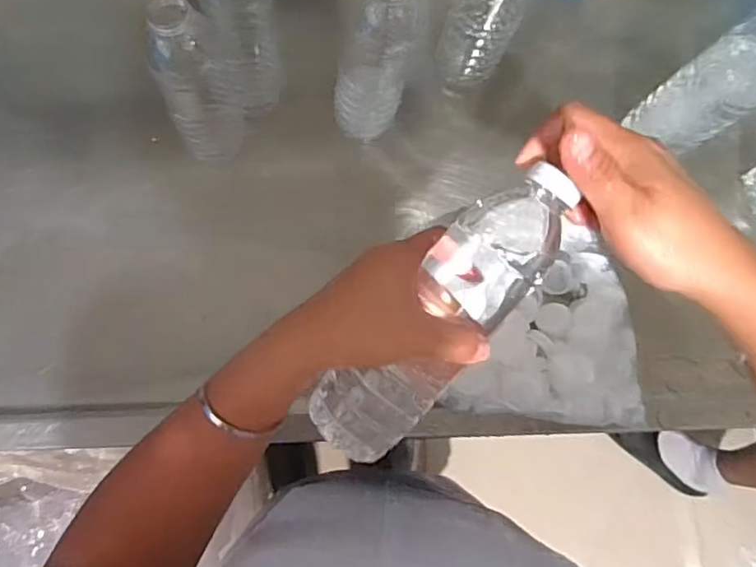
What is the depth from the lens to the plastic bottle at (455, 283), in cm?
33.9
